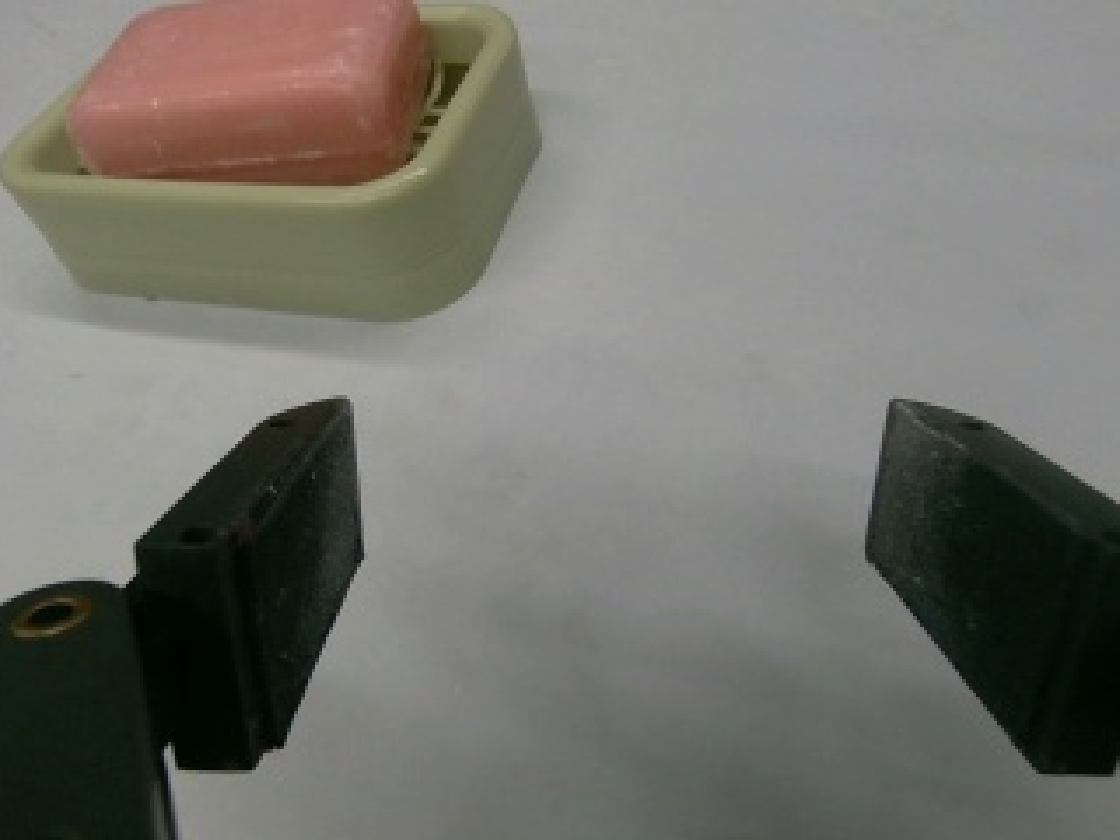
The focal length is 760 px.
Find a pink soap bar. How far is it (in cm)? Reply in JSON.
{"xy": [239, 89], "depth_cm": 16.5}
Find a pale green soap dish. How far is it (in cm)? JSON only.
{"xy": [369, 253], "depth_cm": 16.4}
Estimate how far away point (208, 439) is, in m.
0.17
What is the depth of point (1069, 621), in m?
0.07
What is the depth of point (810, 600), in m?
0.13
